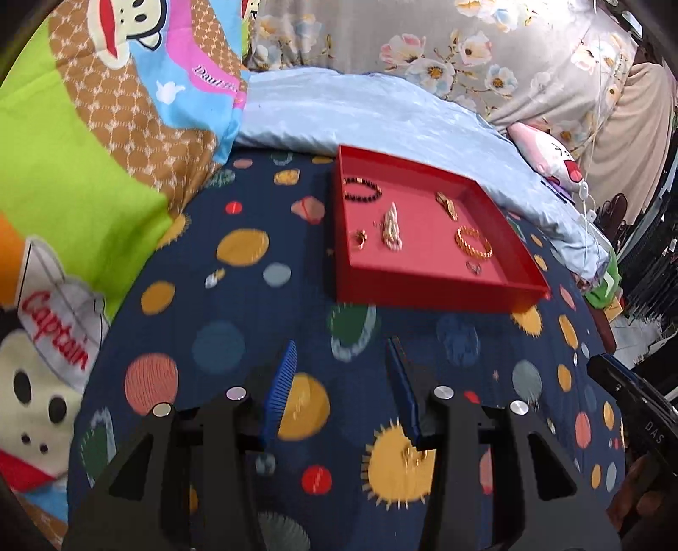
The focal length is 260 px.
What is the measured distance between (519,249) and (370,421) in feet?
0.92

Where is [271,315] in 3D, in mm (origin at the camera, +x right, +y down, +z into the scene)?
(-54, 32, 202)

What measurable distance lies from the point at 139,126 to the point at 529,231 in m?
0.69

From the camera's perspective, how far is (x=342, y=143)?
1.117 feet

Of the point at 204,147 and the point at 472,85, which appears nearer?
the point at 204,147

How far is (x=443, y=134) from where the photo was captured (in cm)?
60.6

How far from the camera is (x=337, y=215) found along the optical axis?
0.903ft

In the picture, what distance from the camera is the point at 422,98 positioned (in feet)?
2.85

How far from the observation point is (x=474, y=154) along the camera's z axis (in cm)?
57.1

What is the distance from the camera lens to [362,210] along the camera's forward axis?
321 mm

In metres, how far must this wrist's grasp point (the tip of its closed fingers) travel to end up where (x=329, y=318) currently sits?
0.08

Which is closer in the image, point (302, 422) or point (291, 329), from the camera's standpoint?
point (302, 422)

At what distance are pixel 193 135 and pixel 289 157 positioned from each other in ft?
0.53

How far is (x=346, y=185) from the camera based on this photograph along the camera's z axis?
0.35m

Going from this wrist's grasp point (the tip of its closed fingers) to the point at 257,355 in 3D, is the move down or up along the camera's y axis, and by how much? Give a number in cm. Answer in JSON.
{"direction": "down", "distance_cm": 2.4}

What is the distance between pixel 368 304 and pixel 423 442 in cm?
16.6

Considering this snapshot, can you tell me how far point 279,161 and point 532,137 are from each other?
1.14 metres

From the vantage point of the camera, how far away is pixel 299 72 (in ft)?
2.48

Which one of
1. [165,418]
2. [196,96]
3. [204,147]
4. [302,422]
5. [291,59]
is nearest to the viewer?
[165,418]

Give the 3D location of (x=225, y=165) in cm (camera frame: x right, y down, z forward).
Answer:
(-17.4, -16.7, 34.6)

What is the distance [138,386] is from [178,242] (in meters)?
0.15

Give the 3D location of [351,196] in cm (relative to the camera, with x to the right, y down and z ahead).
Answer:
(1.6, -10.3, 32.8)

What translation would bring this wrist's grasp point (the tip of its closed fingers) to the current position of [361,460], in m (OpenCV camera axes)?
(0.015, 0.089, 0.012)

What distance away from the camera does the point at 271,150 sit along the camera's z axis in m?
0.40

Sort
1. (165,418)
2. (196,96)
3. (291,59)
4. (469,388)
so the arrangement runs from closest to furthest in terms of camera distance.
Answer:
(165,418) → (469,388) → (196,96) → (291,59)

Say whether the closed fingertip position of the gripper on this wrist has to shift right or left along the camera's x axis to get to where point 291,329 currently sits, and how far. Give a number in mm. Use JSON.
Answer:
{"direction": "left", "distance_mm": 37}

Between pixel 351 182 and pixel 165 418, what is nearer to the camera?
pixel 165 418
